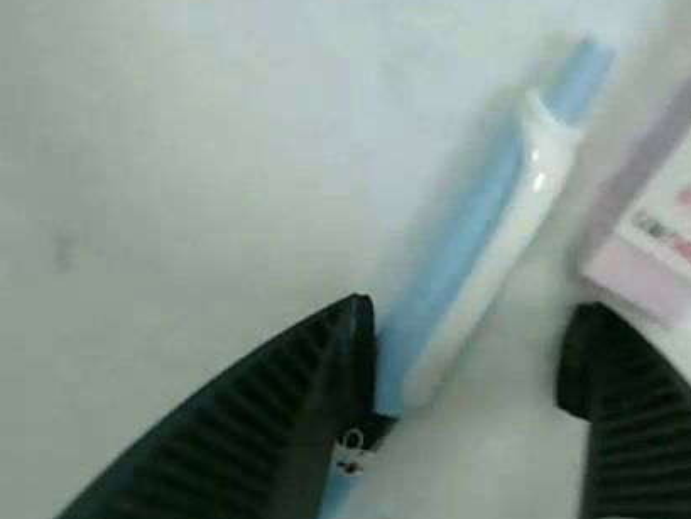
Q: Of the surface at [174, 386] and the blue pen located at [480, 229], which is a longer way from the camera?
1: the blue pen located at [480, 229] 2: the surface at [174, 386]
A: 2: the surface at [174, 386]
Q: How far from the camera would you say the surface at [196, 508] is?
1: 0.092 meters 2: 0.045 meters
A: 1: 0.092 meters
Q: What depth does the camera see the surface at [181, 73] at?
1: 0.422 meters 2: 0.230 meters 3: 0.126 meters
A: 3: 0.126 meters
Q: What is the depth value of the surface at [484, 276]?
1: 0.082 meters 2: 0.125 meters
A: 2: 0.125 meters
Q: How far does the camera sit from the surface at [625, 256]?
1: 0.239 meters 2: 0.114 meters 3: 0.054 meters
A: 2: 0.114 meters
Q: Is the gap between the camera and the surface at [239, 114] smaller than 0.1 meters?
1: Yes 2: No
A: 2: No
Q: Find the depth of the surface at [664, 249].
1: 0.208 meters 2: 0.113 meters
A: 2: 0.113 meters
